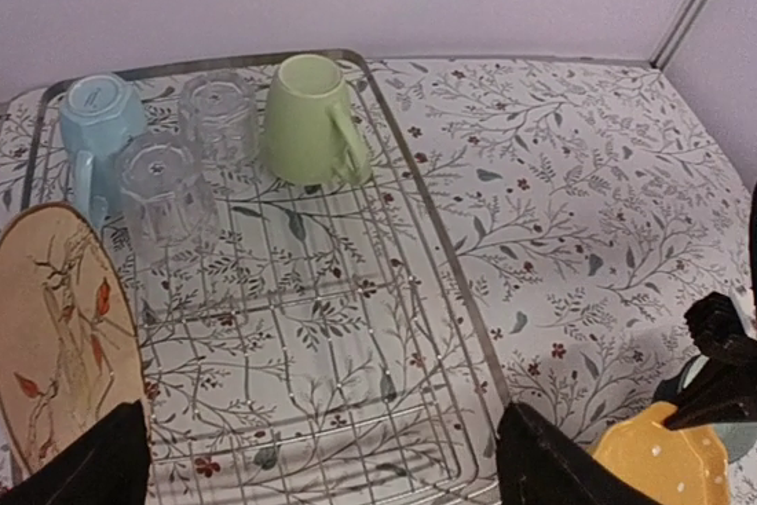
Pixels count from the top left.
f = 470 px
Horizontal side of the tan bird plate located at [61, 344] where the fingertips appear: right
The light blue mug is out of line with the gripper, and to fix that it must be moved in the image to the right.
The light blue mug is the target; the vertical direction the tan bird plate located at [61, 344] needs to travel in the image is up.
